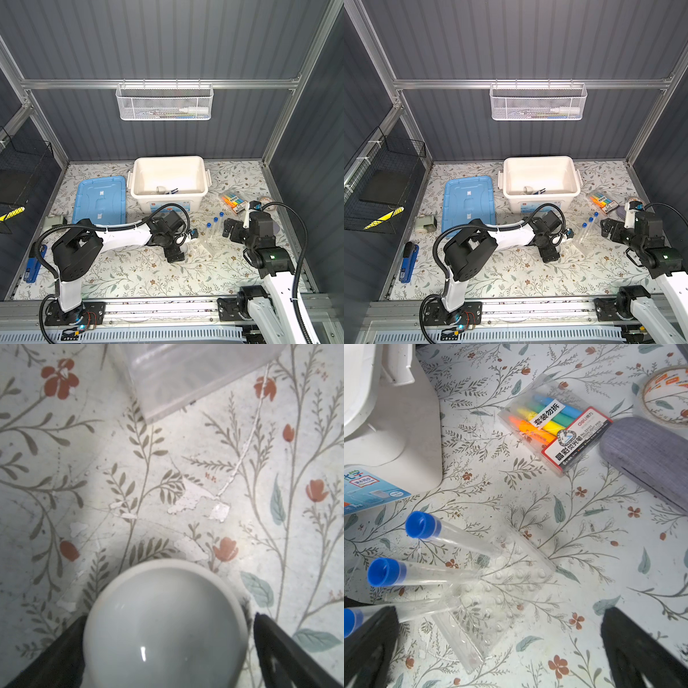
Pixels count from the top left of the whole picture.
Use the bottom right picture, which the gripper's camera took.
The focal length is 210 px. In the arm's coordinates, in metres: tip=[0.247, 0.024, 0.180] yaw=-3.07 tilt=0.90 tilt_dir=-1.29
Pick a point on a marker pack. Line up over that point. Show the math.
Marker pack: at (556, 430)
Going straight down, the gripper lands at: (536, 603)
Offset right in the image ≈ 0.046 m
Offset up in the image ≈ 0.206 m
Image right, in the arm's axes = (cos(yaw), sin(yaw)) = (cos(-3.07), sin(-3.07)) = (-0.997, -0.072)
Image up, in the arm's axes = (-sin(yaw), cos(yaw)) = (0.072, -0.997)
Move = offset right × image right + offset up × image up = 0.046 × (-0.997, -0.072) + 0.206 × (0.072, -0.997) = (-0.031, -0.209) m
Goal = tip + move = (0.247, 0.024) + (-0.031, -0.209) = (0.216, -0.185) m
Distance to move = √((-0.031)² + (-0.209)²) = 0.211 m
Lined up to begin with (within 0.02 m)? 0.211 ≥ 0.02, so no
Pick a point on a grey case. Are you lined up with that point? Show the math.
Grey case: at (683, 471)
Going straight down, the gripper lands at: (536, 603)
Offset right in the image ≈ 0.161 m
Offset up in the image ≈ 0.114 m
Image right, in the arm's axes = (cos(yaw), sin(yaw)) = (cos(-3.07), sin(-3.07)) = (-0.997, -0.072)
Image up, in the arm's axes = (-sin(yaw), cos(yaw)) = (0.072, -0.997)
Move = offset right × image right + offset up × image up = 0.161 × (-0.997, -0.072) + 0.114 × (0.072, -0.997) = (-0.152, -0.125) m
Goal = tip + move = (0.247, 0.024) + (-0.152, -0.125) = (0.095, -0.101) m
Distance to move = √((-0.152)² + (-0.125)²) = 0.197 m
Lined up (within 0.02 m)? 0.197 ≥ 0.02, so no
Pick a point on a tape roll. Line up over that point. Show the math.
Tape roll: at (683, 396)
Going straight down, the gripper lands at: (536, 603)
Offset right in the image ≈ 0.211 m
Offset up in the image ≈ 0.231 m
Image right, in the arm's axes = (cos(yaw), sin(yaw)) = (cos(-3.07), sin(-3.07)) = (-0.997, -0.072)
Image up, in the arm's axes = (-sin(yaw), cos(yaw)) = (0.072, -0.997)
Move = offset right × image right + offset up × image up = 0.211 × (-0.997, -0.072) + 0.231 × (0.072, -0.997) = (-0.194, -0.245) m
Goal = tip + move = (0.247, 0.024) + (-0.194, -0.245) = (0.053, -0.221) m
Distance to move = √((-0.194)² + (-0.245)²) = 0.313 m
Lined up to begin with (within 0.02 m)? 0.313 ≥ 0.02, so no
